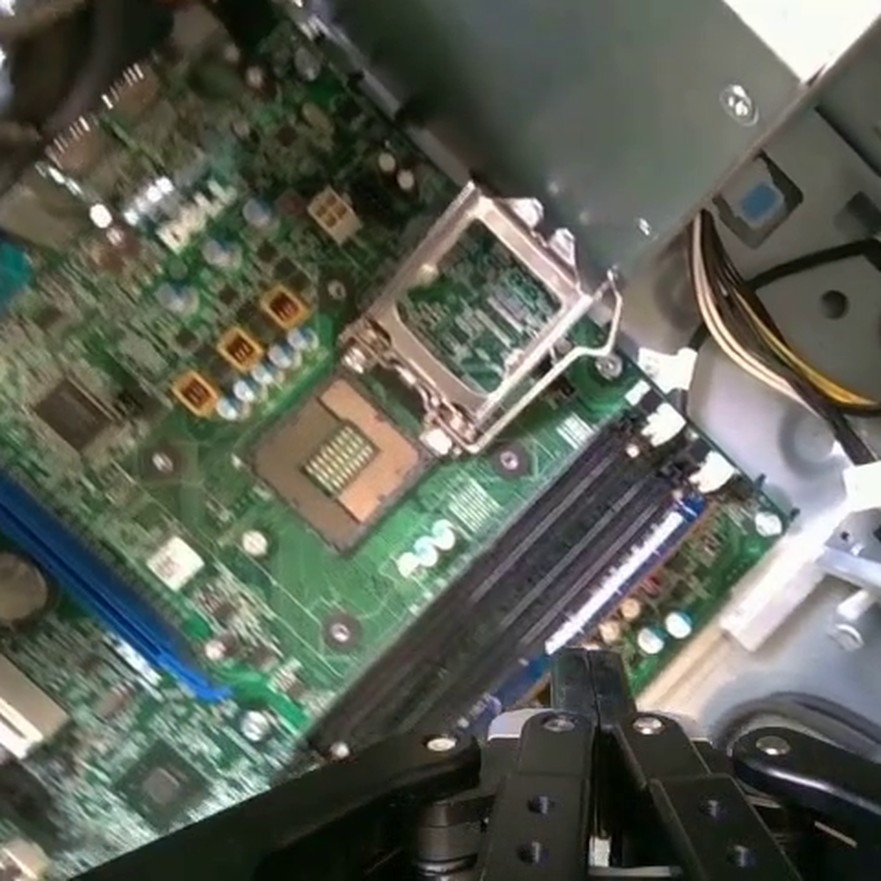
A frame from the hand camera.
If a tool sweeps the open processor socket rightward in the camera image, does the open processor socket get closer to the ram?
yes
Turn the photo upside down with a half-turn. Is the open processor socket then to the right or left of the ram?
right
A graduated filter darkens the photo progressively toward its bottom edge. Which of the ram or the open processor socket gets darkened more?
the ram
